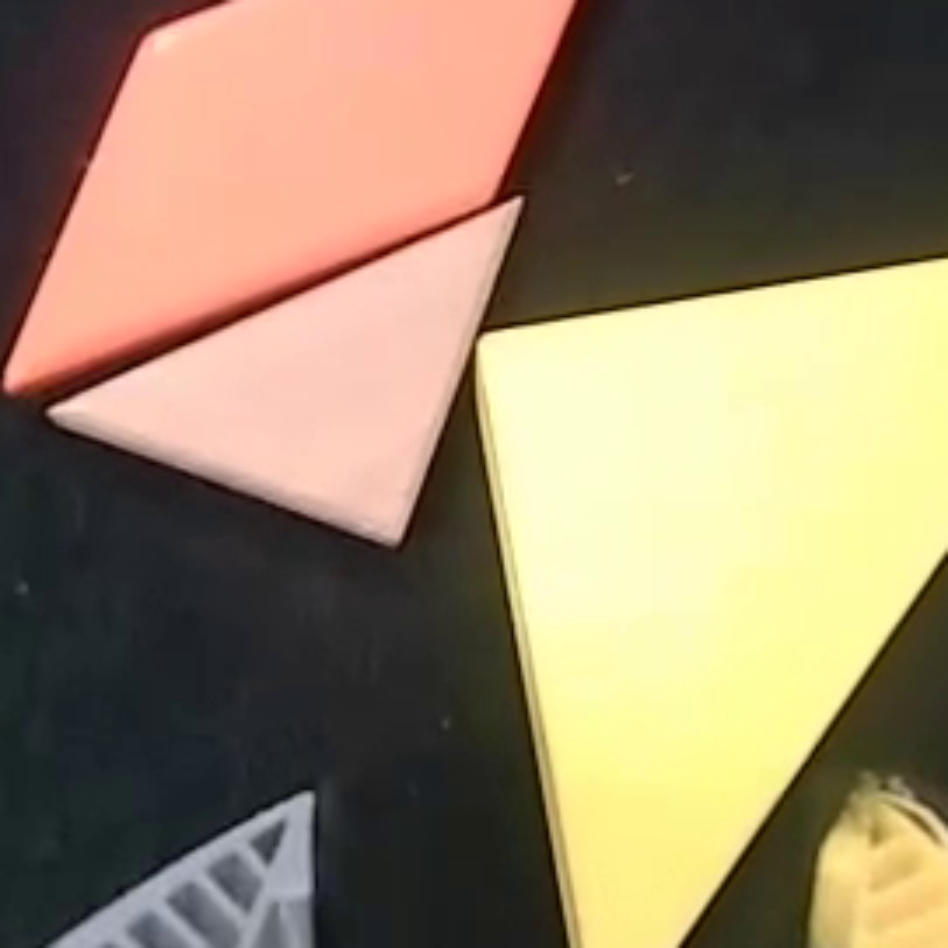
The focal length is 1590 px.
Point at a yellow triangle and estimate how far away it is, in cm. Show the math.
Pixel: (732, 480)
Edges: (480, 369), (883, 642)
Apparent span = √((883 − 480)² + (642 − 369)²) = 487 px
Real span ≈ 4.6 cm
Depth = focal length × real span ÷ apparent span = 1590 × 4.6 ÷ 487 = 15.0 cm
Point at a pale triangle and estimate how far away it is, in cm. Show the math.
Pixel: (313, 404)
Edges: (282, 301), (390, 540)
Apparent span = √((390 − 282)² + (540 − 301)²) = 262 px
Real span ≈ 2.4 cm
Depth = focal length × real span ÷ apparent span = 1590 × 2.4 ÷ 262 = 14.6 cm
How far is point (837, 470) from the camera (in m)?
0.149
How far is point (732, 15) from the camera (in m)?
0.154
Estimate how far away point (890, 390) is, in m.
0.150
